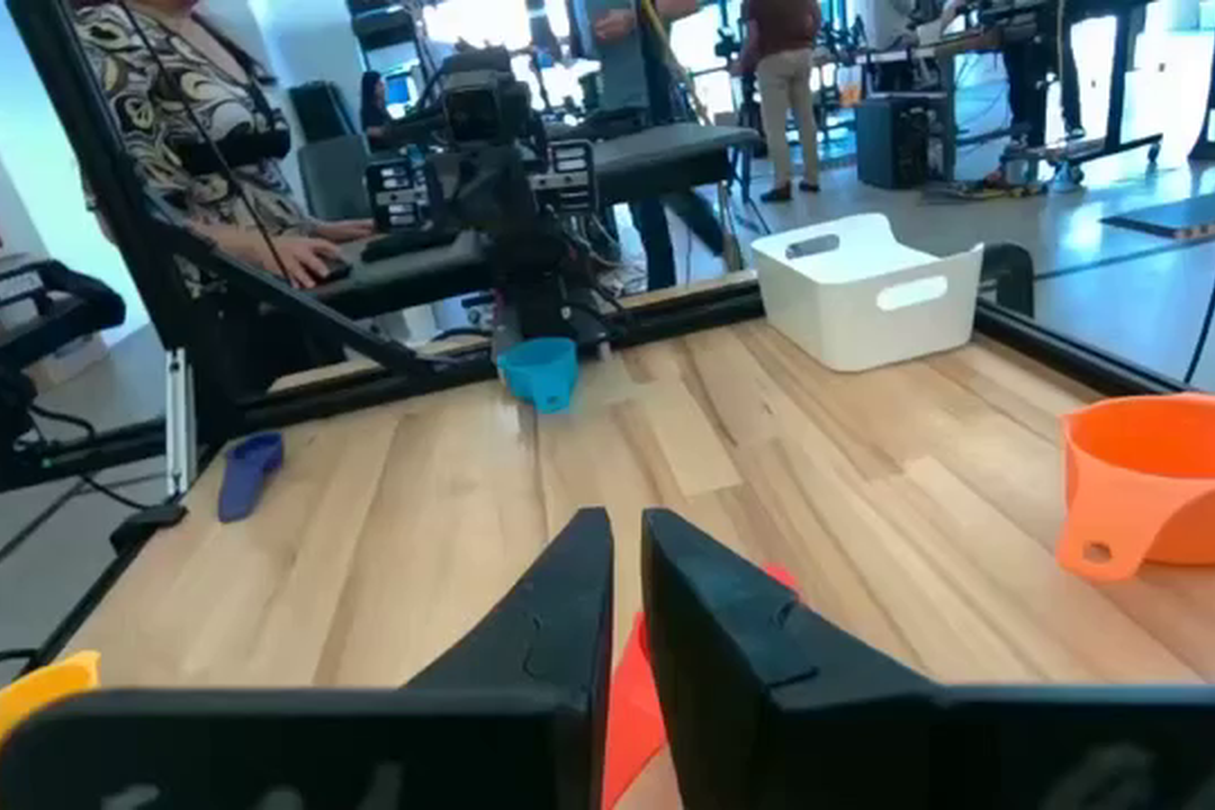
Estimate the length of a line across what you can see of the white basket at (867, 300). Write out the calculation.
Physical span ≈ 18.8 cm
Edges: (769, 314), (979, 264)
Span in pixels = √((979 - 769)² + (314 - 264)²) = 216 px
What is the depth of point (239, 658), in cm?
43.3
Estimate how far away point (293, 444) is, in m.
0.726
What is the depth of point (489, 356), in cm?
77.2
